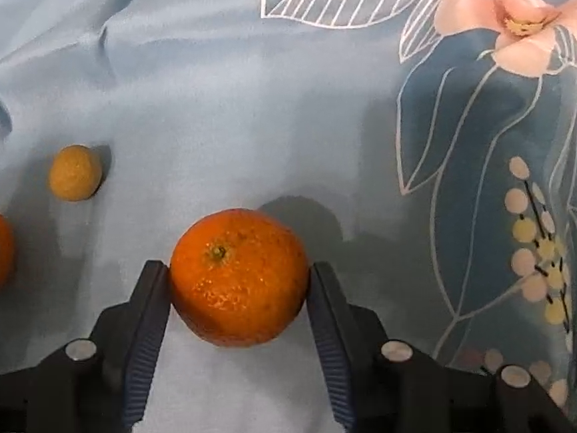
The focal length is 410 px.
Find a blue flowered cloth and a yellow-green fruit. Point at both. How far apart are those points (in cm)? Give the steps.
Blue flowered cloth: pixel (438, 45), depth ≈ 14.7 cm
Yellow-green fruit: pixel (74, 177), depth ≈ 17.3 cm
Offset across the image ≈ 16.3 cm
Depth offset = 17.3 - 14.7 = 2.6 cm
Straight-line distance = √(offset across the image² + depth offset²) = √(16.3² + 2.6²) = 16.5 cm
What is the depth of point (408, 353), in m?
0.074
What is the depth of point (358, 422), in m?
0.063
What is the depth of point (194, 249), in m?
0.110
